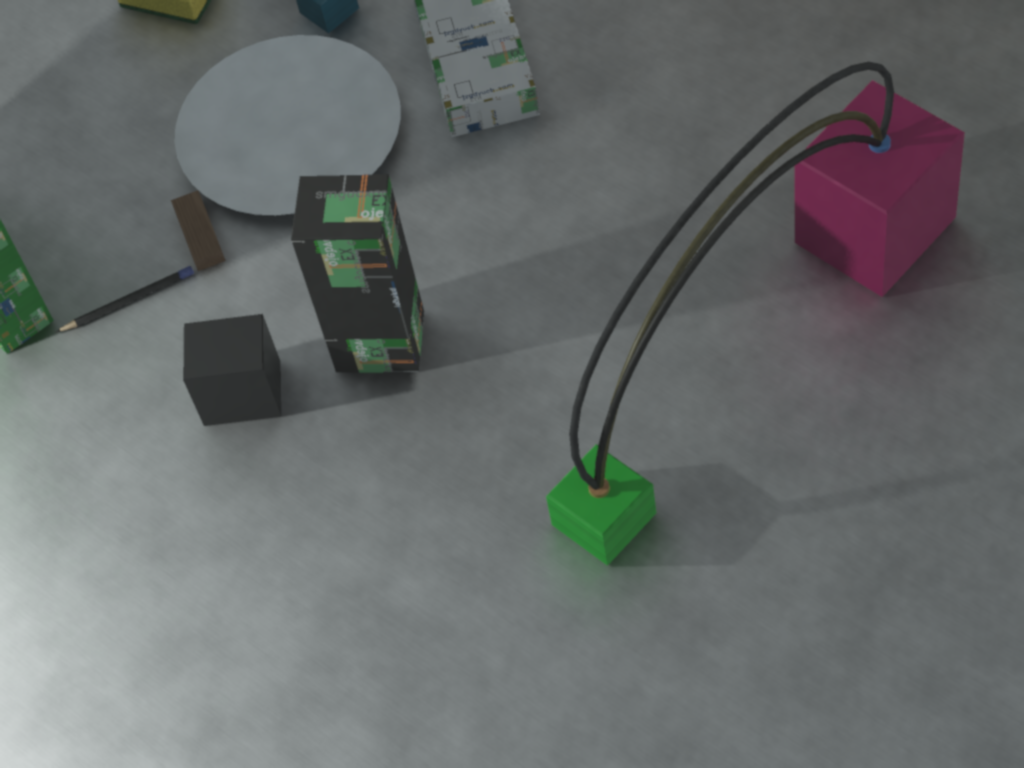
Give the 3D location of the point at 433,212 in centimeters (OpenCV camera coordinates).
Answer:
(-7.2, -15.6, 196.2)

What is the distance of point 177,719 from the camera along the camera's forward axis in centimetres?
172.1

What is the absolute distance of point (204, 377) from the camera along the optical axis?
180.2cm

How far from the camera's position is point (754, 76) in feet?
6.577

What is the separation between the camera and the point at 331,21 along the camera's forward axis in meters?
2.084

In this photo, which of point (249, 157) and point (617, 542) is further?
point (249, 157)

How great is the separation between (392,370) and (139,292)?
25.2 centimetres

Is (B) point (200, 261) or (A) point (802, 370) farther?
(B) point (200, 261)

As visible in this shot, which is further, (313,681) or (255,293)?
(255,293)

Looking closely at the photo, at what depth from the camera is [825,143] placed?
1.682 meters

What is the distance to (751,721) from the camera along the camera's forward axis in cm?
166.6

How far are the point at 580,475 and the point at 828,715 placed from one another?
0.268 m

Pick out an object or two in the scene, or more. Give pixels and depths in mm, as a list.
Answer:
- box (359, 272): 1747 mm
- block (198, 230): 1961 mm

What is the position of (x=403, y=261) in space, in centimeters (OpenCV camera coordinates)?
(-9.1, -10.2, 180.1)

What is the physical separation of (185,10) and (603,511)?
720 mm

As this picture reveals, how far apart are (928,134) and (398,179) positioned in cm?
49.2

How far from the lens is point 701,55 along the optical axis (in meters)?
2.025

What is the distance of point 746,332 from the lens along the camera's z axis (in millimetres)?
1856
